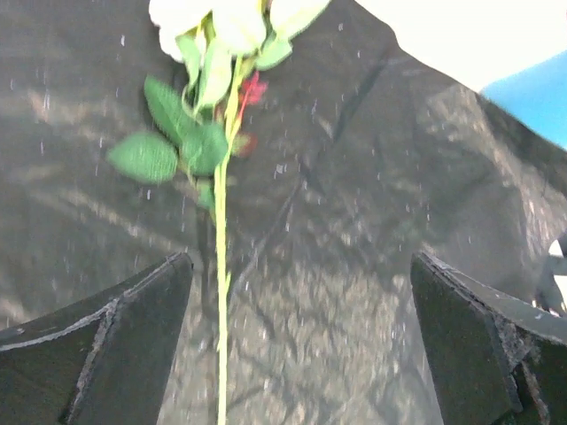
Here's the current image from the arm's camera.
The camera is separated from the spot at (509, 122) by 35.8 centimeters.
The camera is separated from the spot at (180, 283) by 13.8 centimeters.
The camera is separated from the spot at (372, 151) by 34.5 centimeters.
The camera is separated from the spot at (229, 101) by 27.3 centimeters.
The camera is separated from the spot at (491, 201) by 37.1 centimeters.
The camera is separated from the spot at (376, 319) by 32.3 centimeters.
